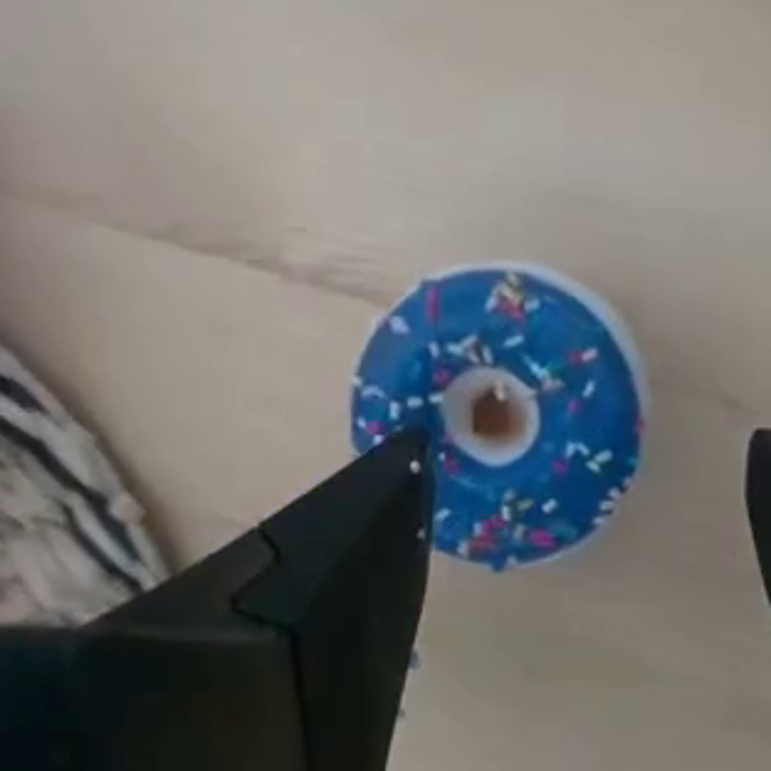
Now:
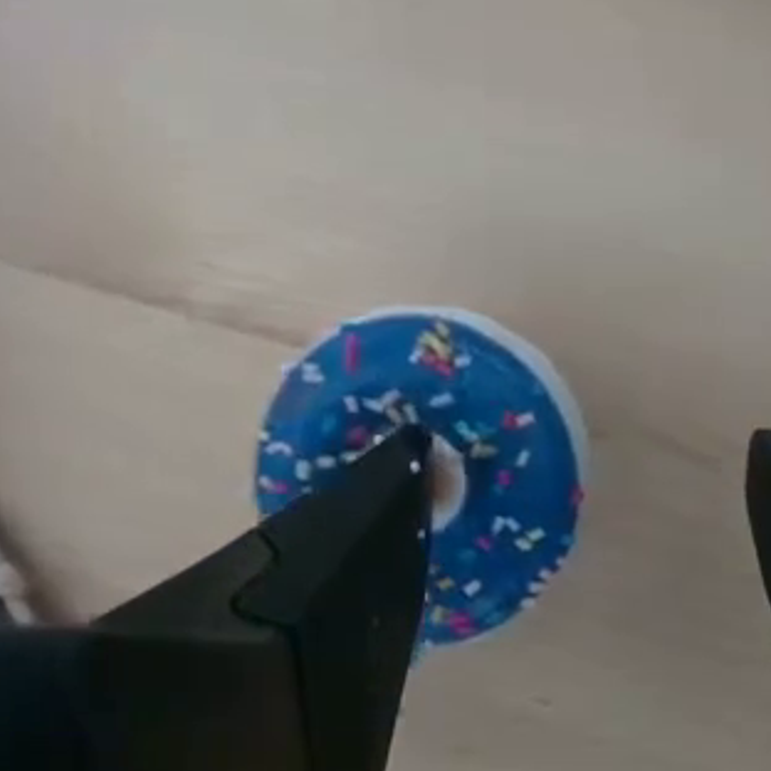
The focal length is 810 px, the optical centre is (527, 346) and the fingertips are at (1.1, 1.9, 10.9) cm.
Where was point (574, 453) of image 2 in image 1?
[635, 386]
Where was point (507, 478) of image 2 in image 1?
[576, 407]
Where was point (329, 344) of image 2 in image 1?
[413, 298]
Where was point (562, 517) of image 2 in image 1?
[626, 441]
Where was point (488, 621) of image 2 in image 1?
[565, 538]
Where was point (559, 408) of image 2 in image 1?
[620, 347]
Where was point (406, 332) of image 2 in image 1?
[482, 284]
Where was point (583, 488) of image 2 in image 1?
[644, 418]
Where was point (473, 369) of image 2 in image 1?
[541, 313]
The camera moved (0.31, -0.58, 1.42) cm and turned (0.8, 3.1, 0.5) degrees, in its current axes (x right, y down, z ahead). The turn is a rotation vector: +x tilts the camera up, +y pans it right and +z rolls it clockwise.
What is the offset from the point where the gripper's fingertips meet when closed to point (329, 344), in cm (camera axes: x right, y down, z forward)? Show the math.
In image 1: (413, 298)
Lens distortion: small
Without the rotation = (413, 298) rotated by (-0.8, -3.1, -0.5) degrees = (368, 310)
Shift in x = 368 - 329 = 39 px
Pixels from centre = 368 - 527 = -159 px
Depth = (focal length × move right - pixels from centre × move ahead) / shift = (810 × 0.31 - (-159) × 1.42) / 39 = (251.1 - (-225.78)) / 39 = 476.88 / 39 = 12.2 cm
Right of the camera = (x - centre x) × depth / focal length = (329 - 527) × 12.2 / 810 = -3.0 cm
Down from the camera = (y - centre y) × depth / focal length = (344 - 346) × 12.2 / 810 = 0.0 cm
From the fingertips = (right, down, depth) - fingertips = (-3.0, 0.0, 12.2) - (1.1, 1.9, 10.9) = (-4.1, -1.9, 1.3) cm
Between the fingers? no
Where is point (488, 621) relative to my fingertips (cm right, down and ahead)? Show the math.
In image 1: (565, 538)
Lens distortion: small
Without the rotation = (565, 538) rotated by (-0.8, -3.1, -0.5) degrees = (523, 550)
Shift in y = 550 - 621 = -71 px
Pixels from centre = 550 - 346 = 204 px
Depth = (focal length × move down - pixels from centre × move ahead) / shift = (810 × (-0.58) - 204 × 1.42) / (-71) = (-469.8 - 289.68) / (-71) = -759.48 / (-71) = 10.7 cm
Right of the camera = (x - centre x) × depth / focal length = (488 - 527) × 10.7 / 810 = -0.5 cm
Down from the camera = (y - centre y) × depth / focal length = (621 - 346) × 10.7 / 810 = 3.6 cm
From the fingertips = (right, down, depth) - fingertips = (-0.5, 3.6, 10.7) - (1.1, 1.9, 10.9) = (-1.6, 1.7, -0.2) cm
Between the fingers? maybe
